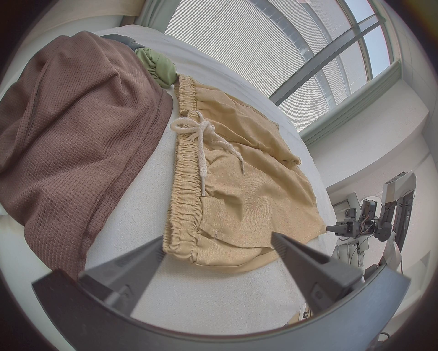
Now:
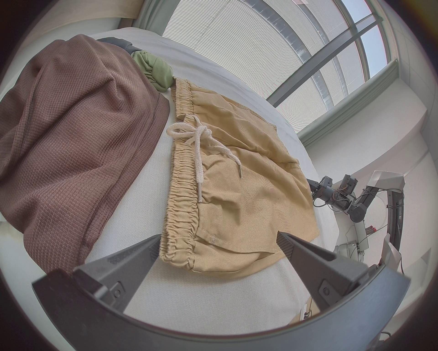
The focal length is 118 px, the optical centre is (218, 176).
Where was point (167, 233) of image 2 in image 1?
[171, 224]
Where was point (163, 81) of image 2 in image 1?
[167, 77]
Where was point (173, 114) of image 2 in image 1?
[177, 110]
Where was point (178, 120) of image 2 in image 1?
[181, 115]
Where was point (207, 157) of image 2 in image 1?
[210, 152]
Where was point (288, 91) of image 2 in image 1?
[291, 90]
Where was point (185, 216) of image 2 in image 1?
[189, 209]
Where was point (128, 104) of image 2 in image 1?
[132, 99]
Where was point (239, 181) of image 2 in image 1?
[241, 177]
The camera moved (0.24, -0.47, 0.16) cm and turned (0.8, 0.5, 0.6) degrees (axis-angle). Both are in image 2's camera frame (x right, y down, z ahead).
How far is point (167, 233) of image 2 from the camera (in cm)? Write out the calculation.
Same point in image 1: (171, 224)
Lens distortion: too large to triangulate
Depth ≈ 8.6 cm
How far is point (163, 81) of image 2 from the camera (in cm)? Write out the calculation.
Same point in image 1: (167, 77)
Lens distortion: too large to triangulate
Depth ≈ 18.3 cm
